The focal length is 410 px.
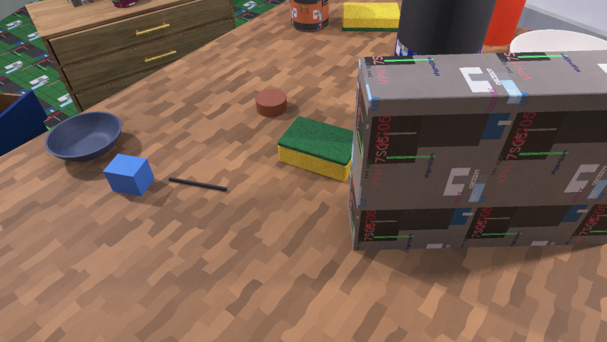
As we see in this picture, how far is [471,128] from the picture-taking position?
0.313 metres

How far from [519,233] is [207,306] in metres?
0.314

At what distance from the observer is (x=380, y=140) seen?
12.61 inches

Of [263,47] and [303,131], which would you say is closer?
[303,131]

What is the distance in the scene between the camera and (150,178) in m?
0.499

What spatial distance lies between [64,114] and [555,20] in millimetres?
2112

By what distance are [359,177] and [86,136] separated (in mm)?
409

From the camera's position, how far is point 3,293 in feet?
1.309

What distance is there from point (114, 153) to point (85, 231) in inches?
5.12

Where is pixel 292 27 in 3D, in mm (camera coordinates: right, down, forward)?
(-22, -281, 800)

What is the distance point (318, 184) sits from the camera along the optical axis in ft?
1.621

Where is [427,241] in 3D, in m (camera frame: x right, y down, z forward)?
(0.127, 0.071, 0.415)

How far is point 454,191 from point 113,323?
333 millimetres

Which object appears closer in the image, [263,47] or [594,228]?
[594,228]

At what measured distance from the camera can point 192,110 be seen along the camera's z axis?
610 mm

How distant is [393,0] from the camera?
2.894ft

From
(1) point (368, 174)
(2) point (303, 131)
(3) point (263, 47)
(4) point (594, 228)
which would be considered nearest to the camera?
(1) point (368, 174)

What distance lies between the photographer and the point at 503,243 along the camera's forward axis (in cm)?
42.0

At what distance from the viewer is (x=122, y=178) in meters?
0.472

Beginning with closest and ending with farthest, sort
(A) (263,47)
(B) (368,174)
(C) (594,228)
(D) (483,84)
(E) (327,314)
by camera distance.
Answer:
1. (D) (483,84)
2. (B) (368,174)
3. (E) (327,314)
4. (C) (594,228)
5. (A) (263,47)

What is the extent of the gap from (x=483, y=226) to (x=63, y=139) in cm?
52.9

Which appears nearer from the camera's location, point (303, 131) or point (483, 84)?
point (483, 84)

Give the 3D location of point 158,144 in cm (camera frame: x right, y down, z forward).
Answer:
(-19.7, -3.6, 55.5)
